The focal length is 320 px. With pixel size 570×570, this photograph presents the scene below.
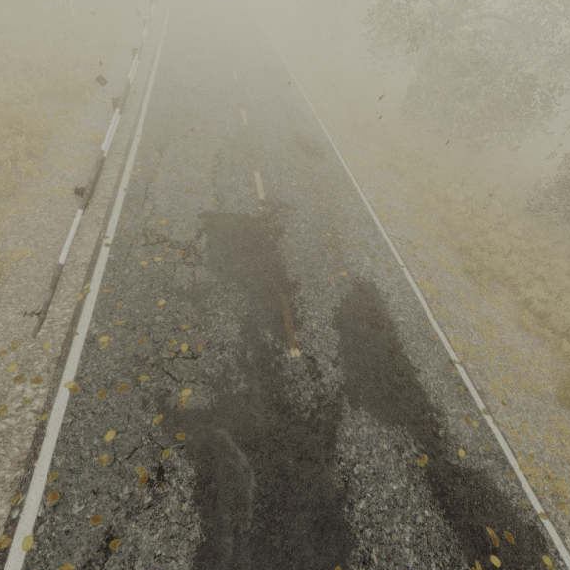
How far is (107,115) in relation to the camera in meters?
10.9

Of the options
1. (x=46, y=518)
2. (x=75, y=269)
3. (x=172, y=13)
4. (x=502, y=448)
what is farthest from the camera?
(x=172, y=13)

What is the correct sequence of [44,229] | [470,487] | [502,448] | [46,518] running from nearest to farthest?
[46,518] → [470,487] → [502,448] → [44,229]

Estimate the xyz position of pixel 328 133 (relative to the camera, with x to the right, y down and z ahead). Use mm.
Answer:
(1926, -6745, 13789)

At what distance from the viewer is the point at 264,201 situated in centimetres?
901

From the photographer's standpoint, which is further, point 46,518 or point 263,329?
point 263,329

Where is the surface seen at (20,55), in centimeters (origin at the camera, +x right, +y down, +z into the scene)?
(-977, -850, 1186)

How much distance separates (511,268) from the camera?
8.90 meters

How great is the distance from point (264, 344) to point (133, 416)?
2.34 m

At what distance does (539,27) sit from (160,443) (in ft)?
70.7

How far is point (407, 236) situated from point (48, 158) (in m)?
10.5

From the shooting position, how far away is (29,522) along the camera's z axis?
3904 millimetres

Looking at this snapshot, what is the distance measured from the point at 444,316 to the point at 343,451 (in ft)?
14.5

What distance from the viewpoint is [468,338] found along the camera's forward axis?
7530mm

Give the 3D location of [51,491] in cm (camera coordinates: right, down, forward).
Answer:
(-288, 255, 410)

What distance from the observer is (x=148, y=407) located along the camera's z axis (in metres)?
4.91

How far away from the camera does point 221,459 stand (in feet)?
15.1

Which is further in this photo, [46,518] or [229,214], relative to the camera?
[229,214]

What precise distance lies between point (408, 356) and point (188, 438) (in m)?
4.42

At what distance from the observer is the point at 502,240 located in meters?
10.1

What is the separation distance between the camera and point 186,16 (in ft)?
72.4

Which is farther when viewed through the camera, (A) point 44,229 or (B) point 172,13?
(B) point 172,13

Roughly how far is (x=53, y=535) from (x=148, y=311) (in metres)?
3.24
